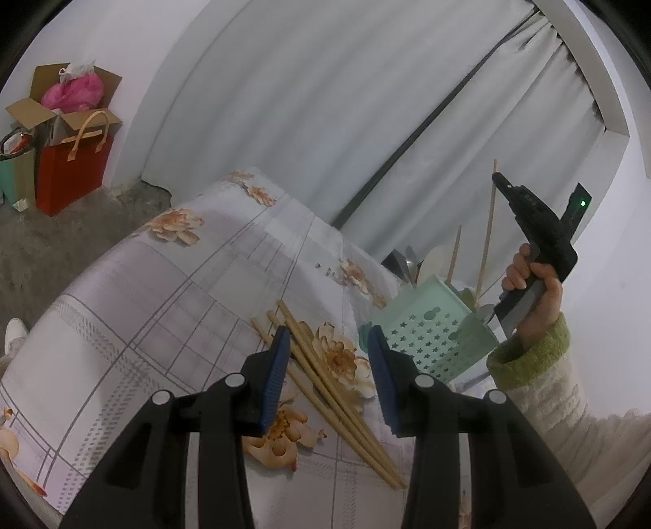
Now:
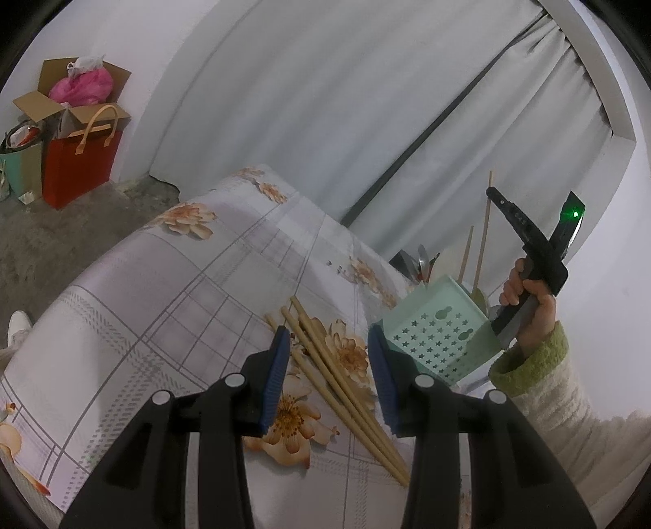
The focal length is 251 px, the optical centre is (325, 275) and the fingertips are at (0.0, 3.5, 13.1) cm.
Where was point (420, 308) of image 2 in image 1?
[407, 309]
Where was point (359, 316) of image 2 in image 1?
[347, 318]
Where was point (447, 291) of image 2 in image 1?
[435, 291]
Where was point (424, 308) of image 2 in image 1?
[412, 309]
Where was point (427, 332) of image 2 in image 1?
[416, 333]
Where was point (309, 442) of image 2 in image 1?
[295, 445]
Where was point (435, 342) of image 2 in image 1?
[424, 343]
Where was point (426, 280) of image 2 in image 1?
[414, 281]
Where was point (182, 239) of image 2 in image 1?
[168, 246]
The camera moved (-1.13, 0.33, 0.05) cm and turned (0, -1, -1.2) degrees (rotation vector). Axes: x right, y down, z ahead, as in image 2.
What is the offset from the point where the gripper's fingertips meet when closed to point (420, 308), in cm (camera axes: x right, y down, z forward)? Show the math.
Match in image 1: (407, 309)
Lens distortion: small
With the camera's turn undone = (407, 309) rotated by (0, 1, 1.2) degrees = (411, 311)
Parallax in x = 411 − 420 = -9 px, too small to triangulate
Estimated depth ≈ 30.6 cm
Right of the camera ≈ 12.2 cm
Down from the camera ≈ 4.3 cm
From the fingertips = (right, down, depth) − fingertips = (12.2, 4.3, 30.6) − (0.0, 3.5, 13.1) = (12.2, 0.8, 17.5) cm
Between the fingers? no
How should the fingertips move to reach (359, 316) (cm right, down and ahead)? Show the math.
Match in image 1: (347, 318)
Lens distortion: small
With the camera's turn undone = (347, 318) rotated by (0, 1, 1.2) degrees = (351, 319)
Parallax in x = 351 − 359 = -8 px, too small to triangulate
Estimated depth ≈ 37.7 cm
Right of the camera = (x − centre x) × depth / focal length = (359 − 325) × 37.7 / 251 = 5.1 cm
Down from the camera = (y − centre y) × depth / focal length = (316 − 275) × 37.7 / 251 = 6.2 cm
From the fingertips = (right, down, depth) − fingertips = (5.1, 6.2, 37.7) − (0.0, 3.5, 13.1) = (5.1, 2.7, 24.6) cm
Between the fingers? no
